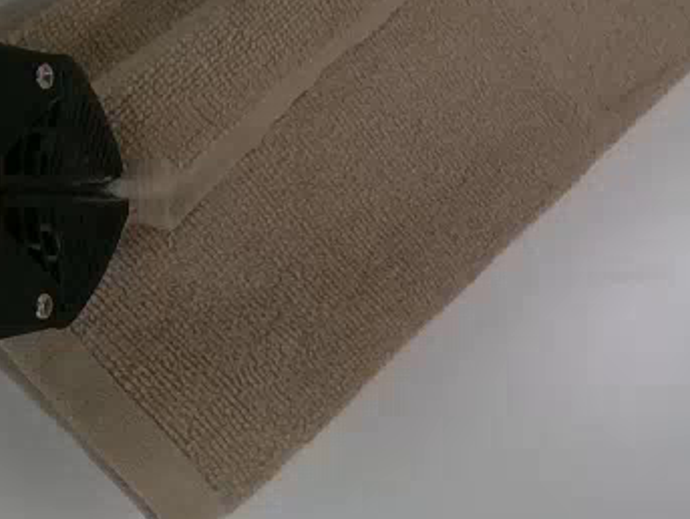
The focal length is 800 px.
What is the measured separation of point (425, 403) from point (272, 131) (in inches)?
4.27

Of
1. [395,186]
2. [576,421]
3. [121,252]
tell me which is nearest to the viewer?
[121,252]

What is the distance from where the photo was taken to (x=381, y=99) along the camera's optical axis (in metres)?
0.26

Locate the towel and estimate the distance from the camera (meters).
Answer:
[441, 151], 0.275 meters

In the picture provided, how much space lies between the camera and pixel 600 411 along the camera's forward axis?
315mm

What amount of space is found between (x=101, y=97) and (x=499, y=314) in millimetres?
157

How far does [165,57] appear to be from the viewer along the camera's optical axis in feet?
0.76

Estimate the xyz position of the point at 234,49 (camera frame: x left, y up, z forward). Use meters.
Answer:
(0.033, 0.064, 0.238)

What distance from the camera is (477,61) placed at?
0.28 metres

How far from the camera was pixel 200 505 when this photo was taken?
246 millimetres

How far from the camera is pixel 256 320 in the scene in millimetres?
251

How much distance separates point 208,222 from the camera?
0.796 ft

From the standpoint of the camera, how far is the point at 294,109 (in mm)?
252

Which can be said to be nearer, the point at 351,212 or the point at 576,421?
the point at 351,212

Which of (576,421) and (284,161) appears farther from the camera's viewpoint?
(576,421)

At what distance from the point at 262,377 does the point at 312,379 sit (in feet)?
0.06

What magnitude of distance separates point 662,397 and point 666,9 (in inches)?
6.41

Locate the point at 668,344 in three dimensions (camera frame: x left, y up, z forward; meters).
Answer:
(-0.136, -0.036, 0.329)
